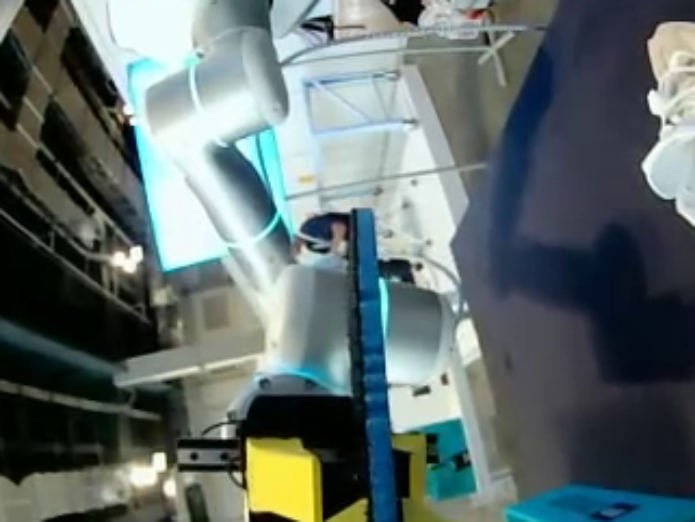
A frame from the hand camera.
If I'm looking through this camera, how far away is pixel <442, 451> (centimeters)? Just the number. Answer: 150.9
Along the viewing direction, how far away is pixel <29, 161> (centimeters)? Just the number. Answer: 455.6
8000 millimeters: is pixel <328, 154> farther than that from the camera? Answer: no
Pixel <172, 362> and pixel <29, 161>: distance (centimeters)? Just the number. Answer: 347.2
